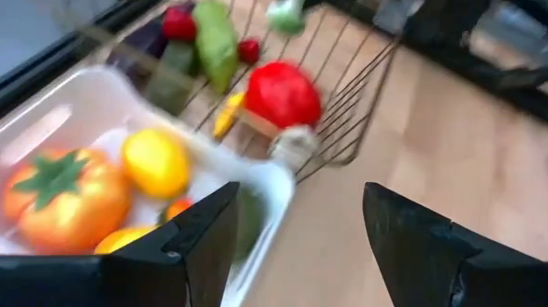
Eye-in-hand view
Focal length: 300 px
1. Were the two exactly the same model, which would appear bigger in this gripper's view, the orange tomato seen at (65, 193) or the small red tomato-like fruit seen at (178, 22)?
The orange tomato
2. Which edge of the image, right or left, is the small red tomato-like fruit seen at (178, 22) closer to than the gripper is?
Left
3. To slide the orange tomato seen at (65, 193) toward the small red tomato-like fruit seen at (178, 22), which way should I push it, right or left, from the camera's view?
Right
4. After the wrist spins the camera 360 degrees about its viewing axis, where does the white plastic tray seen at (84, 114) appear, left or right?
Left
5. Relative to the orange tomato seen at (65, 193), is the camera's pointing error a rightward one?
Yes
